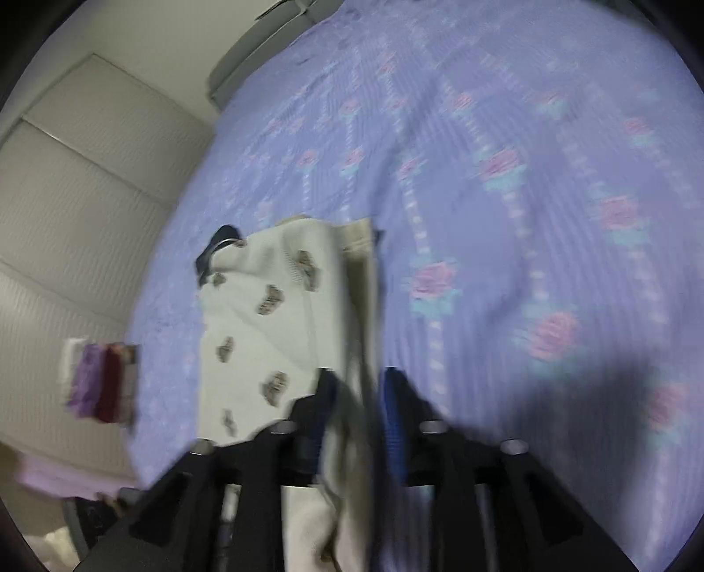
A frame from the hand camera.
The camera's distance to the spot at (545, 282) comes out to 0.09m.
The camera's distance to the spot at (178, 137) comes out to 1.50m.
The camera's distance to the spot at (170, 427) comes out to 0.27m.
The camera's distance to the spot at (384, 202) comes out to 0.16m.
The camera's distance to the spot at (295, 183) comes out to 0.24m.
The camera's distance to the spot at (566, 307) comes out to 0.08m.
